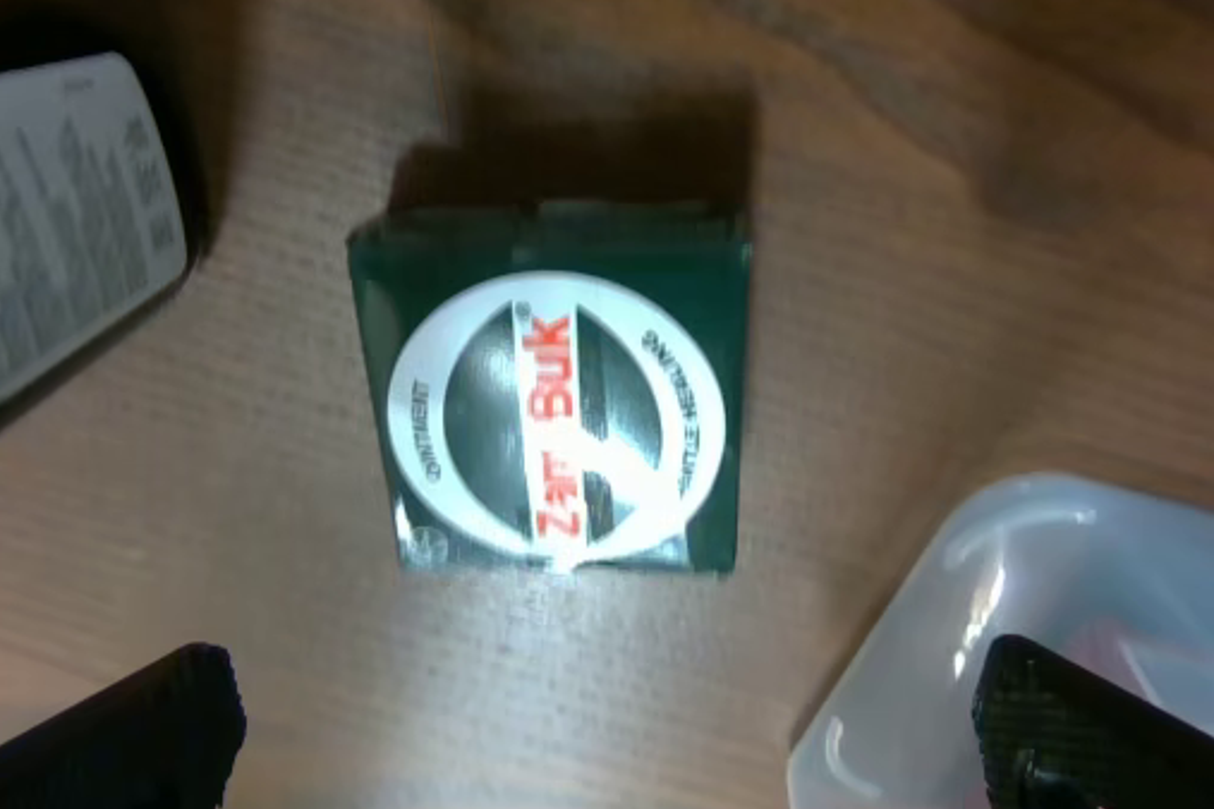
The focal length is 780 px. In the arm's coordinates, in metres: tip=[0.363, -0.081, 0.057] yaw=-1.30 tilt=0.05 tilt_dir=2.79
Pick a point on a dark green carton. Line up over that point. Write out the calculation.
Dark green carton: pixel (551, 319)
Where the gripper would land: (591, 487)
Gap right in the picture ≈ -0.006 m
Gap up in the picture ≈ 0.031 m
Picture right, in the arm's axes = (cos(yaw), sin(yaw)) = (cos(-1.30), sin(-1.30)) = (0.267, -0.964)
Picture up, in the arm's axes = (-sin(yaw), cos(yaw)) = (0.964, 0.267)
Move = gap right × picture right + gap up × picture up = -0.006 × (0.267, -0.964) + 0.031 × (0.964, 0.267) = (0.028, 0.014) m
Target = tip + move = (0.363, -0.081) + (0.028, 0.014) = (0.391, -0.067) m
Length of the move = √(0.028² + 0.014²) = 0.031 m
Lined up before moving (within 0.02 m)? 0.031 ≥ 0.02, so no
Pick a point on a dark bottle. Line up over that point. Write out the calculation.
Dark bottle: pixel (10, 192)
Where the gripper would land: (591, 487)
Gap right in the picture ≈ -0.070 m
Gap up in the picture ≈ 0.053 m
Picture right, in the arm's axes = (cos(yaw), sin(yaw)) = (cos(-1.30), sin(-1.30)) = (0.267, -0.964)
Picture up, in the arm's axes = (-sin(yaw), cos(yaw)) = (0.964, 0.267)
Move = gap right × picture right + gap up × picture up = -0.070 × (0.267, -0.964) + 0.053 × (0.964, 0.267) = (0.032, 0.082) m
Target = tip + move = (0.363, -0.081) + (0.032, 0.082) = (0.395, 0.001) m
Length of the move = √(0.032² + 0.082²) = 0.088 m
Lined up before moving (within 0.02 m)? 0.088 ≥ 0.02, so no
